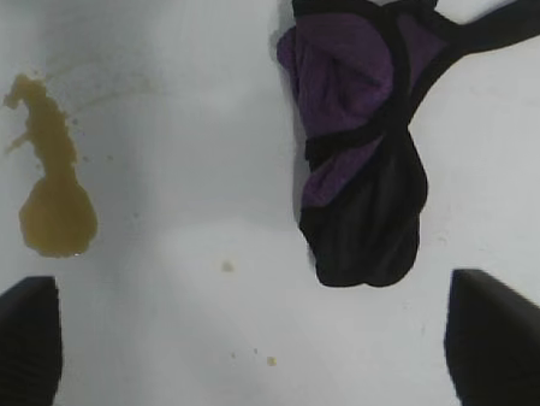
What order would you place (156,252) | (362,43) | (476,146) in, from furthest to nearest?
1. (156,252)
2. (476,146)
3. (362,43)

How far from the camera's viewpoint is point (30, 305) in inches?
4.14

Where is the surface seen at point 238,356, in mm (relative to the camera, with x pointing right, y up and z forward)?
(-15, -74, 306)

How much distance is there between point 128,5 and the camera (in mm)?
299

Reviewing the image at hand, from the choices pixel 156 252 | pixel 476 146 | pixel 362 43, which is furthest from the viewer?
pixel 156 252

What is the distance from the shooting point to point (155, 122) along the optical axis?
11.90 inches

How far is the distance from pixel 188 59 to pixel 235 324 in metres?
0.131

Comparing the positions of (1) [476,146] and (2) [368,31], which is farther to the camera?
(1) [476,146]

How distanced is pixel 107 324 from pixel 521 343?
0.256 meters

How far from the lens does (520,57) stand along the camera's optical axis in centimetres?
26.5

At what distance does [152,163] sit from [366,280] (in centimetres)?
11.8

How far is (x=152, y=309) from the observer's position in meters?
0.313

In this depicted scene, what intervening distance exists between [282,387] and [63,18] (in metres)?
0.213

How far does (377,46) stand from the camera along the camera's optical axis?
0.792 ft

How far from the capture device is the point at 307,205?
27.3 centimetres

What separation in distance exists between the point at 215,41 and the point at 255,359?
0.155 m

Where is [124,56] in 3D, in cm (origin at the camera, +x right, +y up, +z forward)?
(-7.3, 7.3, 30.2)

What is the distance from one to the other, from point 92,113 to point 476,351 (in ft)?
0.802

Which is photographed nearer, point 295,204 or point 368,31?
point 368,31

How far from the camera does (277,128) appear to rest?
0.290 m

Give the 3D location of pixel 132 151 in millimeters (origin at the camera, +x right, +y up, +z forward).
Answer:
(-69, 26, 306)

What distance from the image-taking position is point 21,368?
103 mm

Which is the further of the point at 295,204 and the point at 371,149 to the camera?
the point at 295,204
